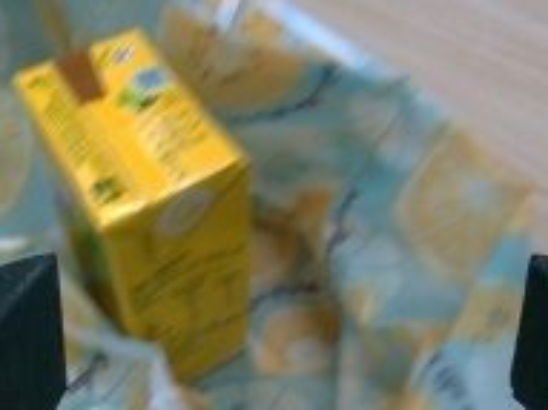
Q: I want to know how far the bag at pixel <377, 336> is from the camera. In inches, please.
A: 7.9 in
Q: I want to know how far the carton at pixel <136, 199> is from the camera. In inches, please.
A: 5.7 in
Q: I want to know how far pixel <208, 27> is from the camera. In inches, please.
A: 7.8 in
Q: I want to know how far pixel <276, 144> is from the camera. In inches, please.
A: 8.6 in
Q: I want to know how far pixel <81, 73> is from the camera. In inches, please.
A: 6.8 in
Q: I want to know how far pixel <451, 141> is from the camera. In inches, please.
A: 7.8 in
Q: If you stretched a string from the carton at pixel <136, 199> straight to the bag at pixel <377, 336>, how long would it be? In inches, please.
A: 3.8 in
